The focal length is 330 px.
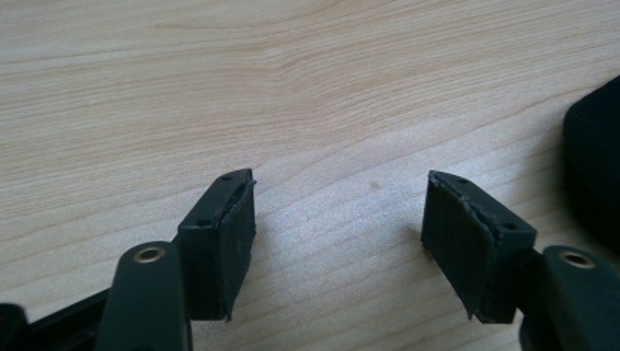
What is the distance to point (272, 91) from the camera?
141 mm

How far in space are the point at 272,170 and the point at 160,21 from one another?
0.11 metres

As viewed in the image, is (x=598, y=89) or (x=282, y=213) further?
(x=598, y=89)

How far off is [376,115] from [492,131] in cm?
4.6

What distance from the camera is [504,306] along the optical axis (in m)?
0.07

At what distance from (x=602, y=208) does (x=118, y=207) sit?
163 millimetres

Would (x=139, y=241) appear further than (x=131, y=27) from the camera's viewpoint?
No

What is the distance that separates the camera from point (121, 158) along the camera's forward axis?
12.3 cm

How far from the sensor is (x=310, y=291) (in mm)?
99

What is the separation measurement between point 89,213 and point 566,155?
17.4 cm

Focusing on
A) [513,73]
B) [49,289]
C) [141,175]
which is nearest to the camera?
[49,289]

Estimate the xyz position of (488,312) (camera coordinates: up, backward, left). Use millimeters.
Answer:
(-29, -69, -38)

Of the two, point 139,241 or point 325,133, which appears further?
point 325,133

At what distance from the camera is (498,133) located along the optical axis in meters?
0.13

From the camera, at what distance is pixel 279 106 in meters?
0.14

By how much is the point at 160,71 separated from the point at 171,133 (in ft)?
0.12

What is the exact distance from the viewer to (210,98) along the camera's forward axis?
13.8cm

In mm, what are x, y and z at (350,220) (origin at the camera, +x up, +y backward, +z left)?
(-15, -110, -14)

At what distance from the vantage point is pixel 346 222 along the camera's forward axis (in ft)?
0.36

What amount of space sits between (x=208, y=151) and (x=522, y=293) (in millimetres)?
106

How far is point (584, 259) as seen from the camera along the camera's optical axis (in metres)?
0.06

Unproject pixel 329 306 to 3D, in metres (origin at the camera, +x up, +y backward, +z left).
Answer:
(-0.039, -0.097, -0.006)

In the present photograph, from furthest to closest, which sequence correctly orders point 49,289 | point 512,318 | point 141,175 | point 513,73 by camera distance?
point 513,73 → point 141,175 → point 49,289 → point 512,318
